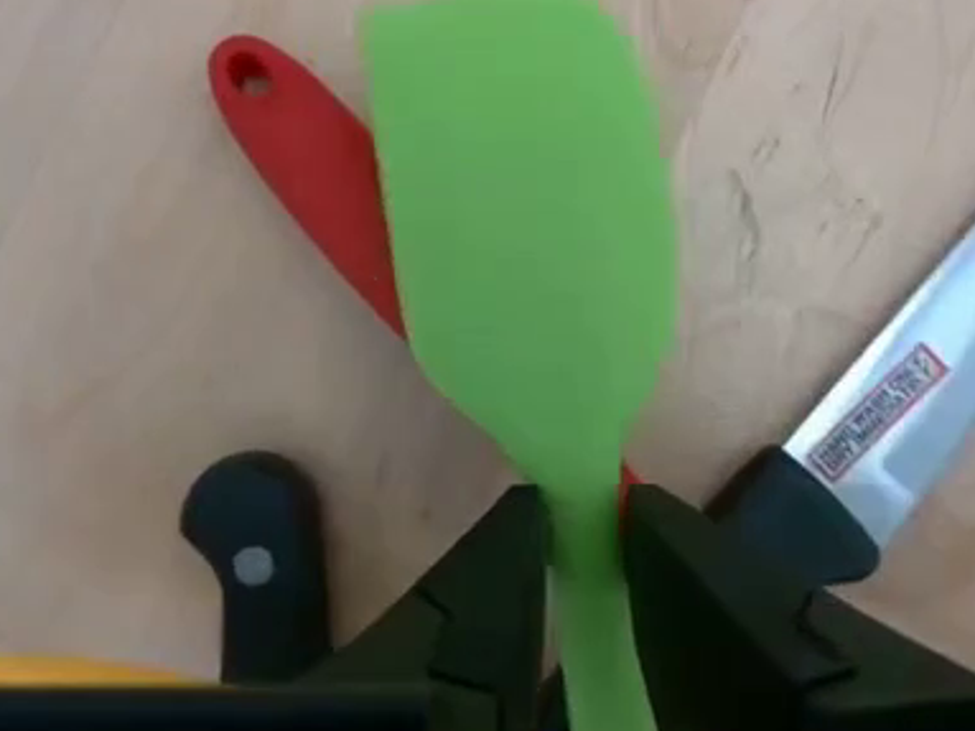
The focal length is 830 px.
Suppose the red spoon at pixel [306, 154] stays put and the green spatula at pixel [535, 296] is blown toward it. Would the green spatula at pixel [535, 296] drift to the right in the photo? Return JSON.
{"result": "no"}

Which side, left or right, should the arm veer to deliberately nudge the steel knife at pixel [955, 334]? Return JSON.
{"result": "right"}

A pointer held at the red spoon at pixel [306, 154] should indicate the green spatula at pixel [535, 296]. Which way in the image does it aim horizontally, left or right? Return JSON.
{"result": "right"}

